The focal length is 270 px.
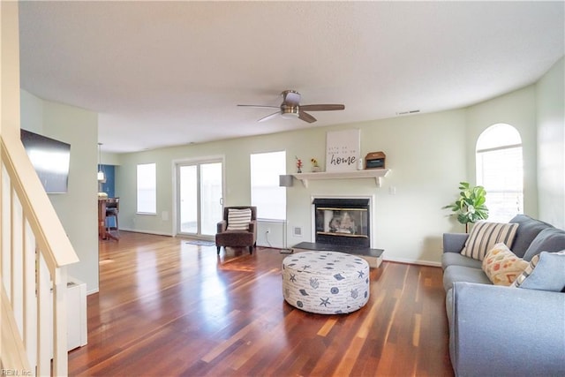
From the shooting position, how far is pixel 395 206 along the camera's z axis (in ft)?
14.6

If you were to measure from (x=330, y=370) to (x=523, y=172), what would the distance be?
328 cm

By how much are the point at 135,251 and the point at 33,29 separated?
438 cm

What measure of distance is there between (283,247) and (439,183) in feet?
9.78

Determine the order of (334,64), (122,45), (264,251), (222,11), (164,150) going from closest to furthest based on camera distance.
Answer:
(222,11) → (122,45) → (334,64) → (264,251) → (164,150)

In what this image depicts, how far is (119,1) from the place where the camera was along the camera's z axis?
62.7 inches

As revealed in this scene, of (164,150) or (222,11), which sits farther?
(164,150)

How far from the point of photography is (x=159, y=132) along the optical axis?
205 inches

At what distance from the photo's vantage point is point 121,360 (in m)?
1.92

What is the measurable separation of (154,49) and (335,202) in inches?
143

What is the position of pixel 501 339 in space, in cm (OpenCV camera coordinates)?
(119, 82, 148)

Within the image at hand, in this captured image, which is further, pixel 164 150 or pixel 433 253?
pixel 164 150

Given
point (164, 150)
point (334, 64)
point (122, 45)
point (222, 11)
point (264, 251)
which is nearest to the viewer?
point (222, 11)

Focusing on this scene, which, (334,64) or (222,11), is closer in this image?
(222,11)

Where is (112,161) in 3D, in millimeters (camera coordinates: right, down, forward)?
(-4911, -791, 7879)

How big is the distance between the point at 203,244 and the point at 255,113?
3356 millimetres

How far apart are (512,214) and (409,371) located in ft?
9.71

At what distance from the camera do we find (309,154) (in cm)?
517

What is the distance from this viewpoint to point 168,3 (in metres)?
1.62

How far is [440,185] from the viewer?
414cm

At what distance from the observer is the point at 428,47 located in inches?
85.5

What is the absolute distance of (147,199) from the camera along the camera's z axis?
757 cm

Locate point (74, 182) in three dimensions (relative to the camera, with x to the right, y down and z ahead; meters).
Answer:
(-2.49, -0.07, 3.27)
